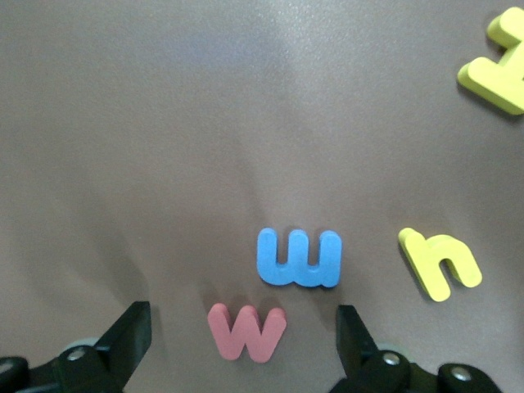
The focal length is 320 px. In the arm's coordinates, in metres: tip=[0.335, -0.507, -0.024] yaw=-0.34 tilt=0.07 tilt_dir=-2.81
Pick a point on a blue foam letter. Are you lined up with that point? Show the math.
Blue foam letter: at (324, 273)
Where the gripper would land: (244, 320)
Gap right in the picture ≈ 0.038 m
Gap up in the picture ≈ 0.033 m
Picture right, in the arm's axes = (cos(yaw), sin(yaw)) = (cos(-0.34), sin(-0.34)) = (0.943, -0.333)
Picture up, in the arm's axes = (-sin(yaw), cos(yaw)) = (0.333, 0.943)
Move = gap right × picture right + gap up × picture up = 0.038 × (0.943, -0.333) + 0.033 × (0.333, 0.943) = (0.047, 0.018) m
New position = tip + move = (0.335, -0.507) + (0.047, 0.018) = (0.382, -0.489) m
Length of the move = √(0.047² + 0.018²) = 0.050 m
Lined up (within 0.02 m)? 0.050 ≥ 0.02, so no
